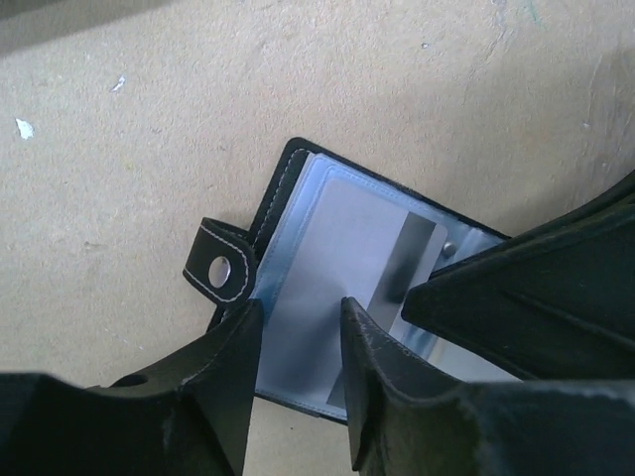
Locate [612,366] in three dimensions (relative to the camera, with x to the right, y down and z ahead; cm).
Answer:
(8.4, 3.6, 11.0)

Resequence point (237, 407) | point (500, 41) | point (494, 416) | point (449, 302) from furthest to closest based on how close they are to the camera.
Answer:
point (500, 41) → point (449, 302) → point (237, 407) → point (494, 416)

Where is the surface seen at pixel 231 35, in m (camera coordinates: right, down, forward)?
(-0.034, -0.076, 0.142)

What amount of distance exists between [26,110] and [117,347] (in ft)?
0.31

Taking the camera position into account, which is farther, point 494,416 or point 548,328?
point 548,328

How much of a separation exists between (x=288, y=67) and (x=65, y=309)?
0.13 m

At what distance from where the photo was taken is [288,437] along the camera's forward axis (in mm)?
168

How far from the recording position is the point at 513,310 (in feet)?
0.40

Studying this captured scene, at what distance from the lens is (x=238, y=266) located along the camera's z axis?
119mm

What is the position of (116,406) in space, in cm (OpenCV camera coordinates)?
(-2.2, 1.8, 4.2)

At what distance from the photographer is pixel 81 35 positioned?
135 mm

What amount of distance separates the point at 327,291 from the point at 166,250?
2.55 inches

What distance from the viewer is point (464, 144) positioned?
0.16 m

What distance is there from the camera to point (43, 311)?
0.480ft

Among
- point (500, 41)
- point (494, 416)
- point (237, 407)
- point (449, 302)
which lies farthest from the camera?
point (500, 41)

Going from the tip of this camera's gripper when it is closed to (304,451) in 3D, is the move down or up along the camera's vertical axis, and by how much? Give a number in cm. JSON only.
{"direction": "down", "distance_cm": 6.9}

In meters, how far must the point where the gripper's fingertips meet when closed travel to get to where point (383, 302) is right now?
0.03

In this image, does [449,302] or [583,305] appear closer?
[583,305]

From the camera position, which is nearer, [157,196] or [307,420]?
[157,196]

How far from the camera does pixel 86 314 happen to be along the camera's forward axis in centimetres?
14.9

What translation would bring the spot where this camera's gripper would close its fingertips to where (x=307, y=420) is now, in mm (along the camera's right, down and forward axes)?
(1, 54, 20)

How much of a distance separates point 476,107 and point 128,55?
0.446ft

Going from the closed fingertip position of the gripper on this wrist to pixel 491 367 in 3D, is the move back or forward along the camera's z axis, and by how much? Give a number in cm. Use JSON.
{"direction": "forward", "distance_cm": 2.4}

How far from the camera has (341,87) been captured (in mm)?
150

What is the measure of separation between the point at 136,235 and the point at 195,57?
70mm

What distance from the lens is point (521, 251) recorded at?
12.0cm
